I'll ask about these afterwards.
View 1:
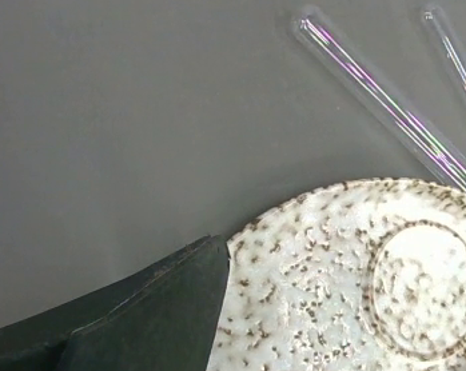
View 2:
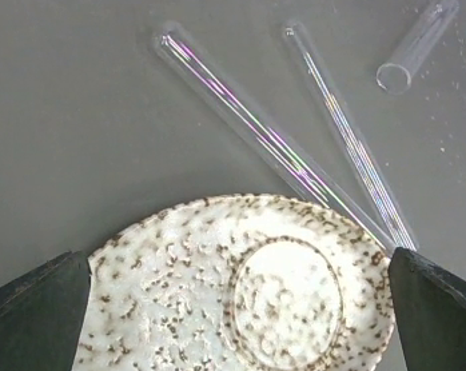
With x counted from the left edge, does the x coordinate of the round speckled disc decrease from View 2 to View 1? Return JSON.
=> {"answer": "no"}
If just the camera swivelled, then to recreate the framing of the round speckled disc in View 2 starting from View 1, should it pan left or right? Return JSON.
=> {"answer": "right"}
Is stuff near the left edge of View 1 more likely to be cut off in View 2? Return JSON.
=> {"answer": "yes"}
